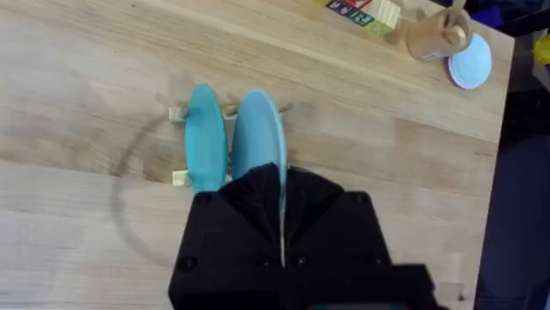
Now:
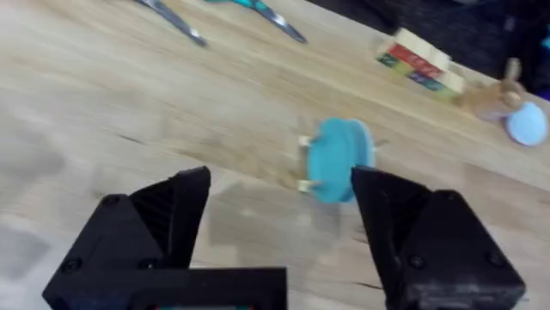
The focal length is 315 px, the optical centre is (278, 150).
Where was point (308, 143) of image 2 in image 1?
[180, 117]
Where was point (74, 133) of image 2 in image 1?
out of view
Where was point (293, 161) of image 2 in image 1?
[164, 144]
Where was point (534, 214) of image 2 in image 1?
[467, 169]
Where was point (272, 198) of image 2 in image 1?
[140, 199]
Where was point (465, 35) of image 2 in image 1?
out of view
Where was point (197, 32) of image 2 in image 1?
out of view
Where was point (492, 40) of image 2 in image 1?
out of view
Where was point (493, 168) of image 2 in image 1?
[428, 121]
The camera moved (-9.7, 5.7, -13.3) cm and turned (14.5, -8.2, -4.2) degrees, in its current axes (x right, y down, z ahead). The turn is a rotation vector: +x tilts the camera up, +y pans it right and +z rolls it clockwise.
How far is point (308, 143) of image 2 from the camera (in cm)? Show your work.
Same point in image 1: (180, 117)
Lens distortion: small
Without the rotation = (180, 117) rotated by (-14.5, 8.2, 4.2) degrees = (227, 192)
Shift in x = 227 - 308 = -81 px
Pixels from centre = 227 - 278 = -51 px
Depth = (focal length * move right - pixels from centre * move ahead) / shift = (315 * (-9.7) - (-51) * (-13.3)) / (-81) = (-3055.5 - 678.3) / (-81) = -3733.8 / (-81) = 46.1 cm
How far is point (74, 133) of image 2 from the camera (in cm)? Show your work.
Same point in image 1: out of view, so can't triangulate
Depth ≈ 42.3 cm
